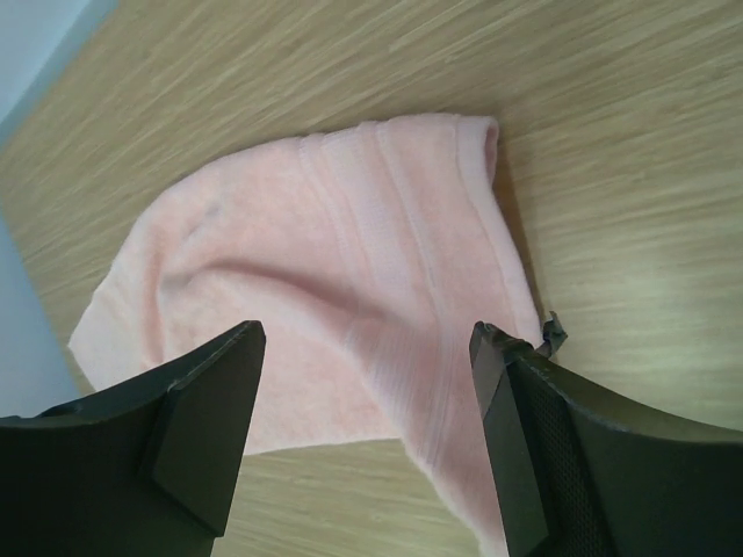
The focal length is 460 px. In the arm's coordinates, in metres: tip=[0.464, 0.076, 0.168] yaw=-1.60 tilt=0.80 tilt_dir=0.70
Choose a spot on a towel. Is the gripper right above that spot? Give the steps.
Towel: at (360, 238)
Spot straight below the gripper: (509, 248)
Gap right in the image ≈ -0.104 m
Gap up in the image ≈ -0.008 m, after correcting for the viewing angle (in raw pixels, the point is above the landing spot)
Image right, in the arm's axes = (cos(yaw), sin(yaw)) = (cos(-1.60), sin(-1.60)) = (-0.029, -1.000)
Image up, in the arm's axes = (-sin(yaw), cos(yaw)) = (1.000, -0.029)
Move = gap right × image right + gap up × image up = -0.104 × (-0.029, -1.000) + (-0.008) × (1.000, -0.029) = (-0.005, 0.104) m
New position = tip + move = (0.464, 0.076) + (-0.005, 0.104) = (0.459, 0.180) m
Distance to move = √((-0.005)² + 0.104²) = 0.104 m
Lined up (within 0.02 m)? 0.104 ≥ 0.02, so no
